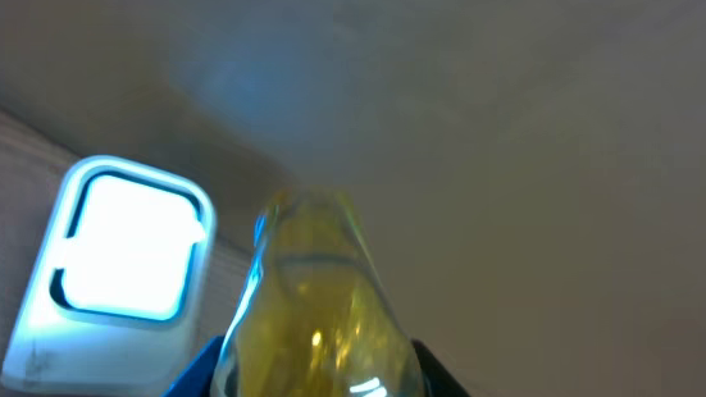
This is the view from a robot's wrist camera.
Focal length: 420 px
From the viewpoint of this photo, point (546,12) is 7.9 inches away.
Point (631,295) is at a depth of 13.0 inches.
Relative to the camera, point (541,374) sits at a depth of 17.5 inches.
Of point (623,382) and point (654,113), the lower depth value goes to point (654,113).
Point (49,62) appears at a camera distance of 10.7 inches.
